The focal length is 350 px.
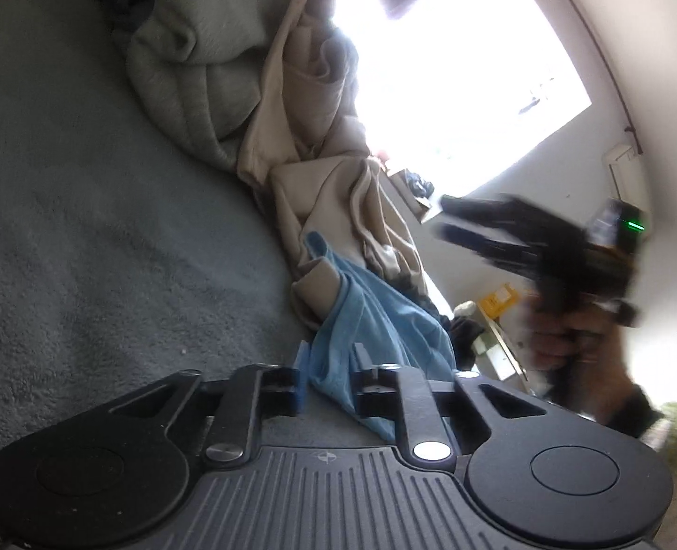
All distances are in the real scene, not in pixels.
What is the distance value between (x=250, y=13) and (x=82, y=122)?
0.193 metres

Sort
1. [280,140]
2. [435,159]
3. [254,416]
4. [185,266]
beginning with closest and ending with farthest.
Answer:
1. [254,416]
2. [185,266]
3. [280,140]
4. [435,159]

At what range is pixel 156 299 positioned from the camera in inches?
5.12

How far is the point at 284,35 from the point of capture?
27.8 cm

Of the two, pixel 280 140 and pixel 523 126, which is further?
pixel 523 126

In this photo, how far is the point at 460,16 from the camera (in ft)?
6.473

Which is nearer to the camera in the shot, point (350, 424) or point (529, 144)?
point (350, 424)

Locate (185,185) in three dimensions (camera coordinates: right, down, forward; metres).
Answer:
(-0.098, -0.057, 0.206)

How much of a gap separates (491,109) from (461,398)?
2.837 m

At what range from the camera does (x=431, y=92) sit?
7.626ft

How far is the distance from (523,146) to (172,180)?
8.127ft

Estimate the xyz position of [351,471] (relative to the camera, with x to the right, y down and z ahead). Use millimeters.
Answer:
(3, 37, 60)

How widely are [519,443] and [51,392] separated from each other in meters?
0.116

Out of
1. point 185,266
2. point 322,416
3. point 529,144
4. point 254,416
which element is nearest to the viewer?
point 254,416

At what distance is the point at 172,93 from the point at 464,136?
267.9 centimetres

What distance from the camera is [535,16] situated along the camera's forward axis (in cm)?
165.2

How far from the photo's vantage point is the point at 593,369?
0.218 m

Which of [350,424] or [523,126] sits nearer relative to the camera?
[350,424]

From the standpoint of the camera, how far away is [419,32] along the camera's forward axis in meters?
2.082

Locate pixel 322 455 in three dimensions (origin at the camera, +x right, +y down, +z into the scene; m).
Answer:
(-0.003, 0.036, 0.064)

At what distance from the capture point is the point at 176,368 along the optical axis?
0.385ft

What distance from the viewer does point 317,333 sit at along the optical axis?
0.738 feet

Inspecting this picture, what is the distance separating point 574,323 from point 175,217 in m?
0.275
